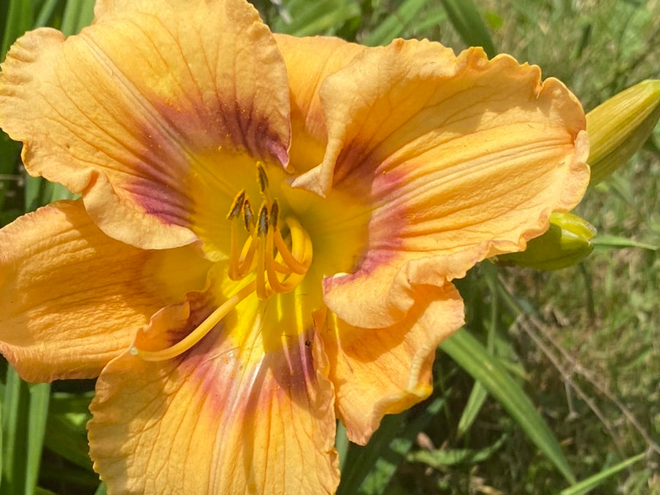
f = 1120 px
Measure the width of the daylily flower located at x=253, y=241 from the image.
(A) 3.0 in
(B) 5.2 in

B

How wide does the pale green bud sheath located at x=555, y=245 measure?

0.5 in

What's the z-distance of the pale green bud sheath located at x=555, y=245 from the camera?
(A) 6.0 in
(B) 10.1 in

B

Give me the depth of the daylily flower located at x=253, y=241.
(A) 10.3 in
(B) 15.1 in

A

